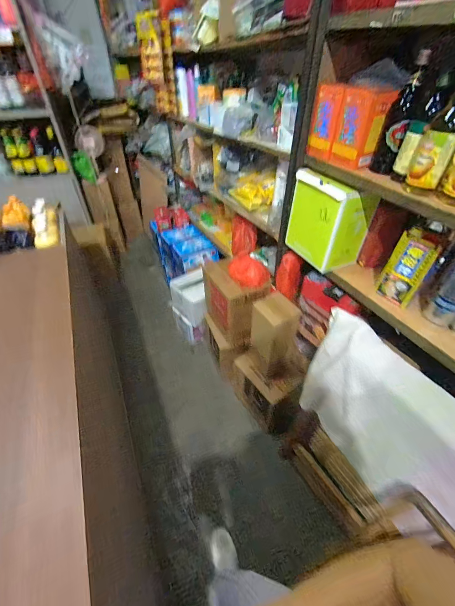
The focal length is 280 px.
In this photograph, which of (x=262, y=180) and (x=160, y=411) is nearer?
(x=262, y=180)

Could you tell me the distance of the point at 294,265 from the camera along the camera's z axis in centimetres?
108.0

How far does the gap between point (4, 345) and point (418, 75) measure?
1187 mm

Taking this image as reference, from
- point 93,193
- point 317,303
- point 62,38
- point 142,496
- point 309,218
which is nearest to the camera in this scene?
point 309,218

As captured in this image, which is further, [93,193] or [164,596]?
[93,193]

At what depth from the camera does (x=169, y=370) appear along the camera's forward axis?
155.6 centimetres

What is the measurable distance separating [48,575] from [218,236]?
5.401 feet

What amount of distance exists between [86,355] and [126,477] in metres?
0.616

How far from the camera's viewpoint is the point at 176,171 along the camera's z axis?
6.608ft

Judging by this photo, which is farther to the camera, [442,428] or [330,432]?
[330,432]

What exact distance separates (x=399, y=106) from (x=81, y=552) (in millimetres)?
1097

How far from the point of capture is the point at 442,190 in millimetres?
625

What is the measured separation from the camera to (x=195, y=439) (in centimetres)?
142.6

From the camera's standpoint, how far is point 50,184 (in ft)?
6.630

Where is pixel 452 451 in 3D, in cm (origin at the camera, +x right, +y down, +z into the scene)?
(53.1, 35.1, 65.1)

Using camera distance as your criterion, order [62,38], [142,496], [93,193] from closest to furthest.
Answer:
[142,496] < [62,38] < [93,193]

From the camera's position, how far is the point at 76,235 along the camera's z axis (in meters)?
1.978

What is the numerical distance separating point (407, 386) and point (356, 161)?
2.018 feet

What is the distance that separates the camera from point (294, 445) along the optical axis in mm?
1163

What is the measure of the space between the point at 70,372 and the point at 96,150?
2356 millimetres

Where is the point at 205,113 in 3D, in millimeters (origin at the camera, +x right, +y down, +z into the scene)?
(-113, -979, 1429)

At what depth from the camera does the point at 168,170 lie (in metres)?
2.203

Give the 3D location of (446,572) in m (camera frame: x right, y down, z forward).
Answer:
(0.202, 0.249, 0.254)
